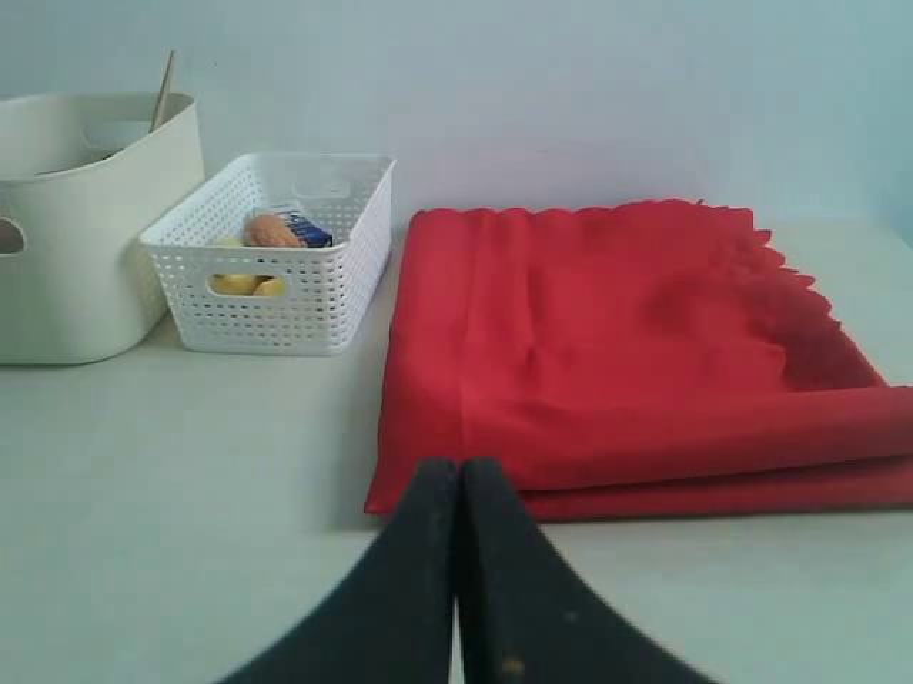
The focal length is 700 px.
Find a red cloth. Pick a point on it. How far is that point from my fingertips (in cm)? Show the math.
Where the fingertips would meet: pixel (462, 512), depth ≈ 12.0 cm
Red cloth: pixel (632, 352), depth ≈ 48.1 cm
Ahead = object depth − fingertip depth = 48.1 − 12.0 = 36.1 cm
Right of the fingertips ≈ 12.1 cm
Down from the fingertips ≈ -0.8 cm
Distance = √(ahead² + right² + down²) = √(36.1² + 12.1² + (-0.8)²) = 38.1 cm
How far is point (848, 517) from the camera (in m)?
0.37
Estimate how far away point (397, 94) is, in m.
0.65
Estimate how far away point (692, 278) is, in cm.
57.4
